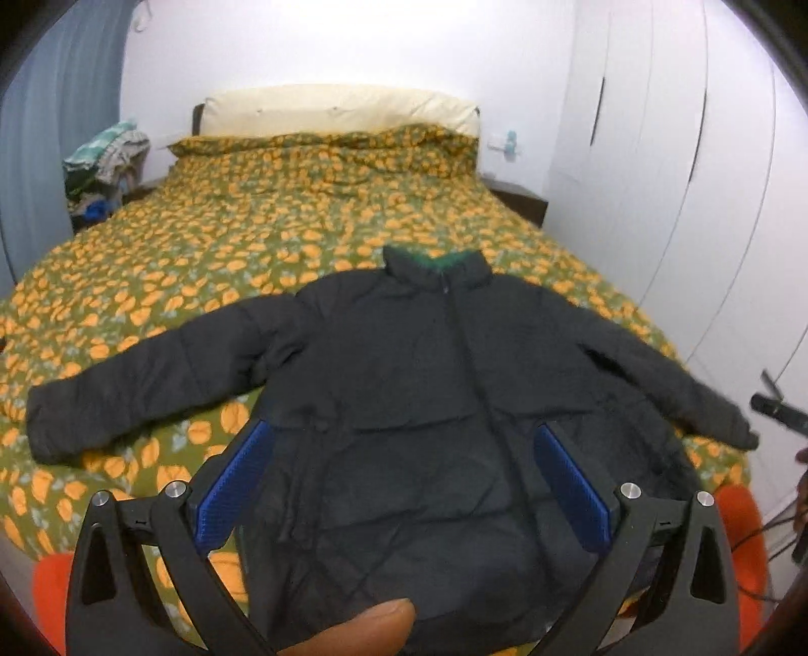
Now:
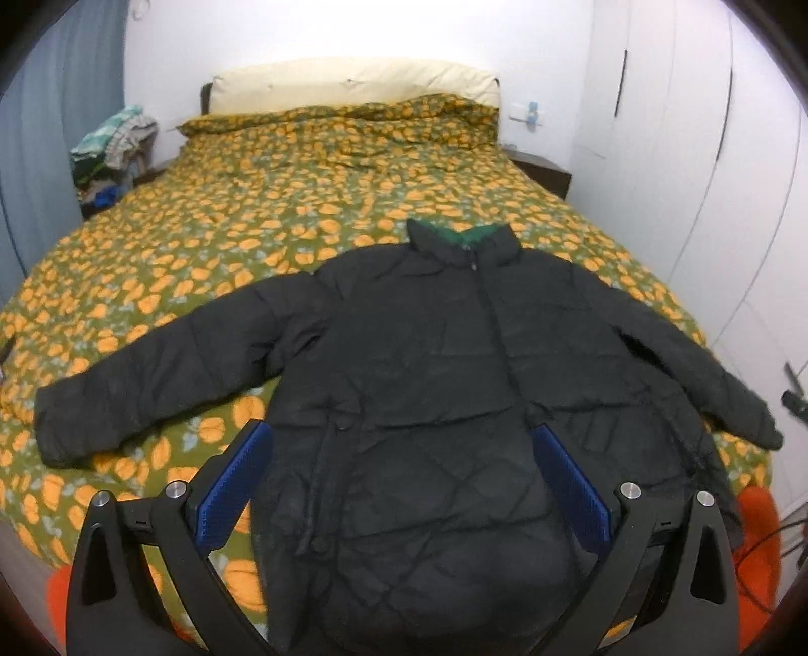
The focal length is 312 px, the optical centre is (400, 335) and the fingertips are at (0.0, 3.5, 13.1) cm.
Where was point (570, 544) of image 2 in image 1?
[536, 535]
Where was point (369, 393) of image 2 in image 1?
[346, 401]
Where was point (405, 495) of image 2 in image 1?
[377, 490]
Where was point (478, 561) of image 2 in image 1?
[446, 550]
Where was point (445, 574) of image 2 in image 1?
[415, 562]
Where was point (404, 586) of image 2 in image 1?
[377, 573]
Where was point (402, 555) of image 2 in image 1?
[375, 544]
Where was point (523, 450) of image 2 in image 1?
[488, 451]
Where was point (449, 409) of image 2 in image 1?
[419, 415]
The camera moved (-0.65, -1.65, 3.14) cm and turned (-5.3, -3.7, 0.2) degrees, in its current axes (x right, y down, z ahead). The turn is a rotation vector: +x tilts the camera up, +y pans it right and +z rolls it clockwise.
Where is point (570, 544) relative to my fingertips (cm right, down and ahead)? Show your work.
In image 1: (536, 535)
Lens distortion: too large to triangulate
Depth ≈ 17.9 cm
Right of the camera ≈ 13.6 cm
Down from the camera ≈ 16.6 cm
Offset = (right, down, depth) - fingertips = (13.6, 16.6, 17.9) - (0.0, 3.5, 13.1) = (13.6, 13.1, 4.8) cm
Between the fingers? no
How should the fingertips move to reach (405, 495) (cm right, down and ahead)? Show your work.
In image 1: (377, 490)
Lens distortion: small
Without the rotation = (377, 490) rotated by (5.3, 3.7, -0.2) degrees = (398, 455)
Parallax in y = 455 - 495 = -40 px
Pixels from centre = 455 - 335 = 120 px
Depth = (focal length · move down - pixels from centre · move ahead) / parallax = (312 · (-1.65) - 120 · 3.14) / (-40) = (-514.8 - 376.8) / (-40) = -891.6 / (-40) = 22.3 cm
Right of the camera ≈ 0.4 cm
Down from the camera ≈ 12.6 cm
Offset = (right, down, depth) - fingertips = (0.4, 12.6, 22.3) - (0.0, 3.5, 13.1) = (0.4, 9.1, 9.2) cm
Between the fingers? no
